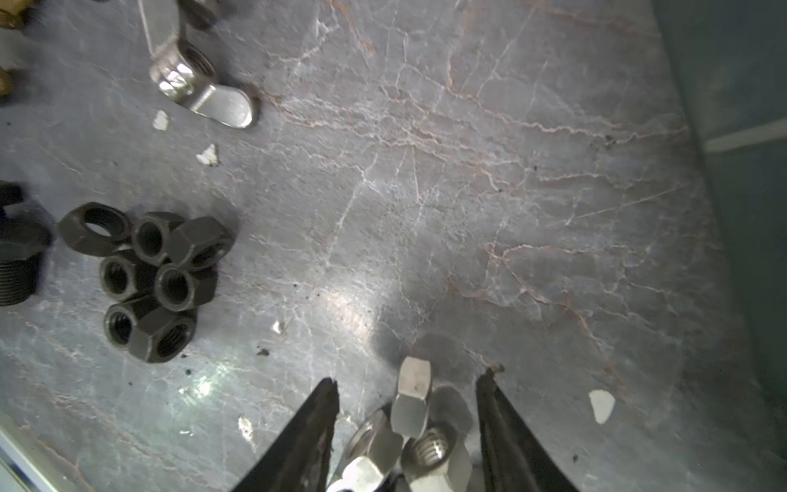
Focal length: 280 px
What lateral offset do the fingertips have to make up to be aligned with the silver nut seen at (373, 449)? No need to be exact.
left by 1 cm

